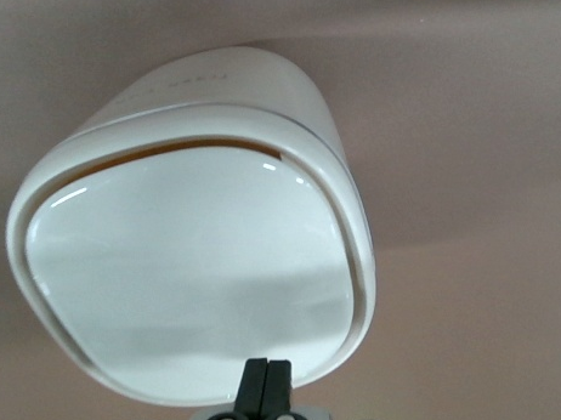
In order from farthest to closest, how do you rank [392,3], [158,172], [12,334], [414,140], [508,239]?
[12,334] > [508,239] > [414,140] > [392,3] > [158,172]

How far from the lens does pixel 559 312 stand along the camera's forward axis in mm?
364

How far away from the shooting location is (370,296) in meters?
0.179

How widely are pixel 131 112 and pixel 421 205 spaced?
215mm

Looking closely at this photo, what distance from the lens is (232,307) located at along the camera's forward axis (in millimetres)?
184

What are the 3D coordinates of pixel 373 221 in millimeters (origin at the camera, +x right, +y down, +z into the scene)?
(65, 8, 326)

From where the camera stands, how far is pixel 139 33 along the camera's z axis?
26.9 cm

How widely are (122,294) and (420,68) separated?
0.206 m

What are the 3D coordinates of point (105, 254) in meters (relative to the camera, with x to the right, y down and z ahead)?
(-0.064, 0.016, 0.173)

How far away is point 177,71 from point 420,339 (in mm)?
283

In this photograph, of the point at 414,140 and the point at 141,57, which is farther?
the point at 414,140

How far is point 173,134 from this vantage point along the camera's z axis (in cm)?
15.5

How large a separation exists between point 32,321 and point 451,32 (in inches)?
14.62

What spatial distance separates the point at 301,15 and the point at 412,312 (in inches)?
9.34

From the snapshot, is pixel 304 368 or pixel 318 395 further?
pixel 318 395

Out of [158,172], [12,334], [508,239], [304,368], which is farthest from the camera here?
[12,334]

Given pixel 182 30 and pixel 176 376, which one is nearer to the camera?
pixel 176 376

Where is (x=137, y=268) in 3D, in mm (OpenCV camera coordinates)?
(-53, 22, 176)

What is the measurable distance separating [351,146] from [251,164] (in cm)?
15.4

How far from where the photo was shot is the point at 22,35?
27.1 centimetres

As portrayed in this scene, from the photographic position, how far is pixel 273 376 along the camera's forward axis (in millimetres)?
138

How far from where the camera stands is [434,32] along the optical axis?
0.263 m

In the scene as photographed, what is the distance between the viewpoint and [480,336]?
37.8 cm
